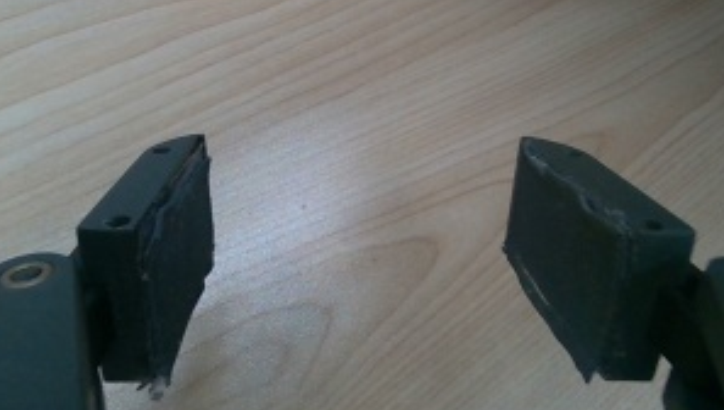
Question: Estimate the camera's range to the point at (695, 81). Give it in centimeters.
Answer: about 21.1 centimeters

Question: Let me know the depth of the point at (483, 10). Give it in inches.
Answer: about 8.1 inches

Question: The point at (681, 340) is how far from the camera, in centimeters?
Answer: about 7.4 centimeters

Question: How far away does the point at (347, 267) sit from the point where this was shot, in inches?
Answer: about 5.5 inches

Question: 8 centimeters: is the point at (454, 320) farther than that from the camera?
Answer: yep

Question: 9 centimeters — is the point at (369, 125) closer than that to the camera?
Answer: nope

